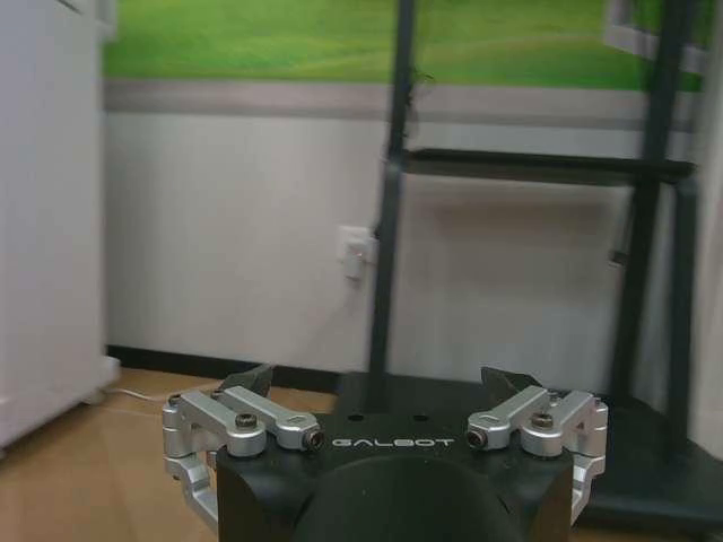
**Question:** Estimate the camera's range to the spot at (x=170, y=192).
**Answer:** 45.1 in.

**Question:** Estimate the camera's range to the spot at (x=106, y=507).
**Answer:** 26.8 in.

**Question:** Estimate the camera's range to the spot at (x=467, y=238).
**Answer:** 41.9 in.

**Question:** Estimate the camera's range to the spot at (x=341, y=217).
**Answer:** 43.2 in.

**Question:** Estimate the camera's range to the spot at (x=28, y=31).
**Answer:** 27.7 in.

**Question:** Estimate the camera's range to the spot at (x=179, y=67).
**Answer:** 43.1 in.

